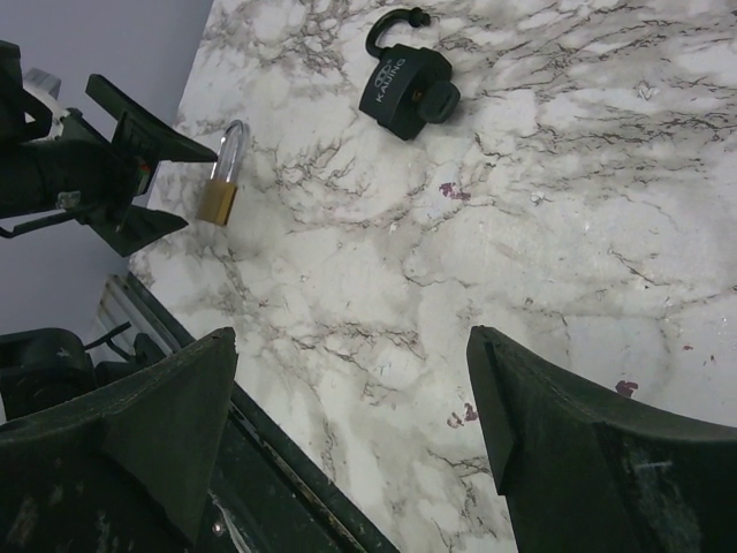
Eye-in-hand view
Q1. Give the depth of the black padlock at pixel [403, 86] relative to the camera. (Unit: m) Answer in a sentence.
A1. From the lens, the black padlock at pixel [403, 86] is about 0.285 metres away.

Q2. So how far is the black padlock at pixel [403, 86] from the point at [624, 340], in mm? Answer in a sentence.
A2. The distance of the black padlock at pixel [403, 86] from the point at [624, 340] is about 195 millimetres.

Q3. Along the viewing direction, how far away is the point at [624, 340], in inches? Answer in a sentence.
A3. From where the picture was taken, the point at [624, 340] is about 7.9 inches away.

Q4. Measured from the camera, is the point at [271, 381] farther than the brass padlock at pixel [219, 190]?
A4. no

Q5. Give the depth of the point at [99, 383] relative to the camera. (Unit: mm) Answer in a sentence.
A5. The point at [99, 383] lies at roughly 444 millimetres from the camera.

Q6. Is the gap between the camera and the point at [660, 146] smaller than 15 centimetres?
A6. no

